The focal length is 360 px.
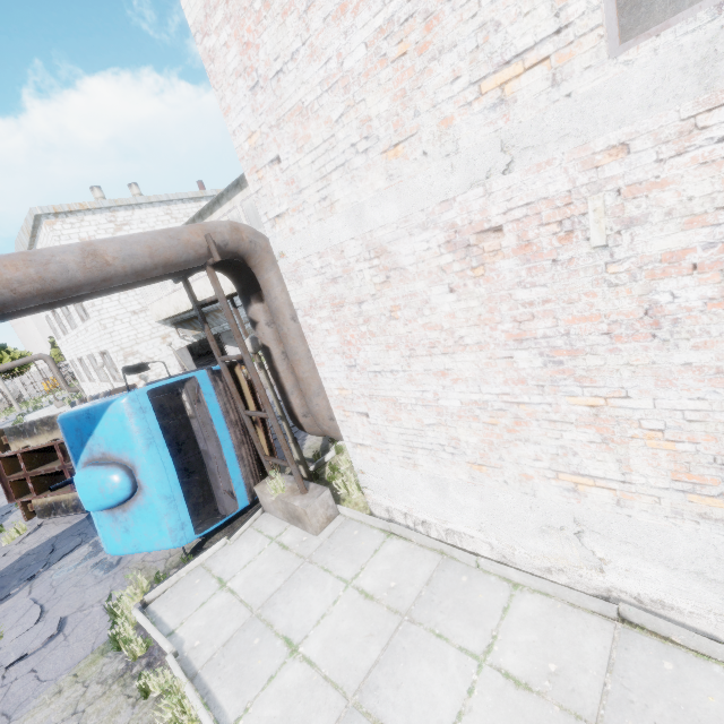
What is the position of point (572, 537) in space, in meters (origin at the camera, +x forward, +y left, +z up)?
(3.83, -2.23, -1.86)

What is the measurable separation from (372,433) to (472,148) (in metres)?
3.76

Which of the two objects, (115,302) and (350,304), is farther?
(115,302)

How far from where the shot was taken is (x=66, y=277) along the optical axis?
410cm

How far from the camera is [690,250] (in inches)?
92.5

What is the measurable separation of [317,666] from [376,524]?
2117mm

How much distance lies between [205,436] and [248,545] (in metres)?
2.17

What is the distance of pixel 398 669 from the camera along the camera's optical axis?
3.88 meters

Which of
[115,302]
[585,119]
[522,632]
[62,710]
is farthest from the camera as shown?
[115,302]

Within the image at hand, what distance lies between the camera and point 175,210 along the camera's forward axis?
22.4 meters

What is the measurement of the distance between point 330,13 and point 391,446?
189 inches

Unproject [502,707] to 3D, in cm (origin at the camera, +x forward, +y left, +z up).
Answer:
(329, -128, -314)

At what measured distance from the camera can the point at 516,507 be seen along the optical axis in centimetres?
416

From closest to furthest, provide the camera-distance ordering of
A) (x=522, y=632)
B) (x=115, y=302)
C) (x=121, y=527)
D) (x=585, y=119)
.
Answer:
(x=585, y=119), (x=522, y=632), (x=121, y=527), (x=115, y=302)

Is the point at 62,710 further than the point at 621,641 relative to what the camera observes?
Yes

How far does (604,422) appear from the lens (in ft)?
10.3

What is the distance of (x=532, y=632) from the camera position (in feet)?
12.5

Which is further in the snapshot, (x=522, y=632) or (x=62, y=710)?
(x=62, y=710)

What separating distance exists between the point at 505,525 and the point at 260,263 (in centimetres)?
519

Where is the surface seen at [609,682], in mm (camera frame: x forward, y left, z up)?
(3238, -2211, -2869)

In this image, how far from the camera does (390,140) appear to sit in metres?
3.35

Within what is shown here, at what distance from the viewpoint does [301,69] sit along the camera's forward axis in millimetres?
3652

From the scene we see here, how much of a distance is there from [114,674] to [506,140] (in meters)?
7.75
